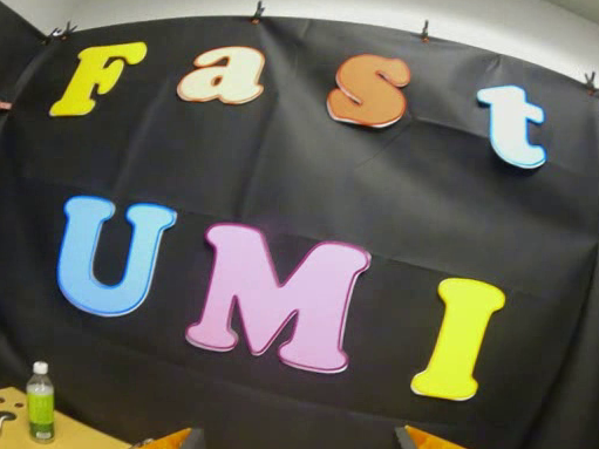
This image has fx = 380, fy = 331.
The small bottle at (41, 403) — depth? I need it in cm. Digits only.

58.9

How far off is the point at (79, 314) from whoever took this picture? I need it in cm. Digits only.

82.5

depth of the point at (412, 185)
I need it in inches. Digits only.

32.8

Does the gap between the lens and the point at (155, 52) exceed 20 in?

Yes.

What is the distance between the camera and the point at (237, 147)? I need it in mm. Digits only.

899

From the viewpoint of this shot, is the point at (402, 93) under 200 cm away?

Yes.

